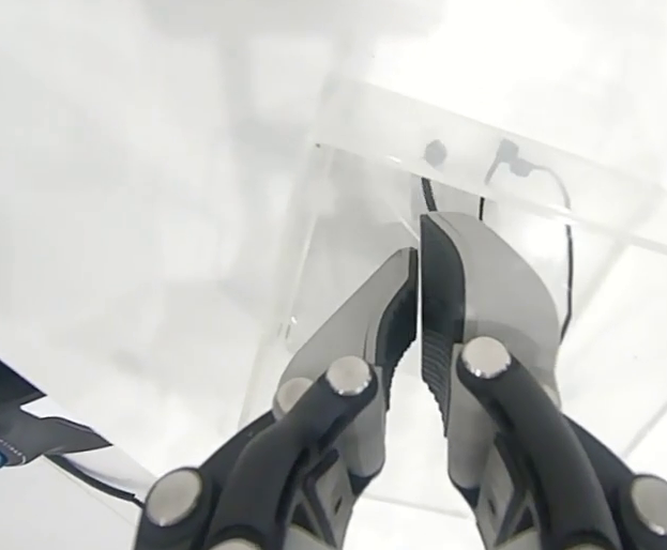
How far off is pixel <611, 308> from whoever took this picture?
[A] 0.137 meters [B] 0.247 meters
[A] 0.137 meters
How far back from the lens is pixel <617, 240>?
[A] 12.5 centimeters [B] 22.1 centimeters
[A] 12.5 centimeters
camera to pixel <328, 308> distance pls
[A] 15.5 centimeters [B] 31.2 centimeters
[A] 15.5 centimeters
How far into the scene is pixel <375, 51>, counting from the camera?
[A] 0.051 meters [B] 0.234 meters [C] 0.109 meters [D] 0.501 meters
[C] 0.109 meters
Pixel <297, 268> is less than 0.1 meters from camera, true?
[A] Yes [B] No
[B] No
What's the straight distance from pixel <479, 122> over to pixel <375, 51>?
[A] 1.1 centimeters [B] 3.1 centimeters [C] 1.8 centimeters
[B] 3.1 centimeters
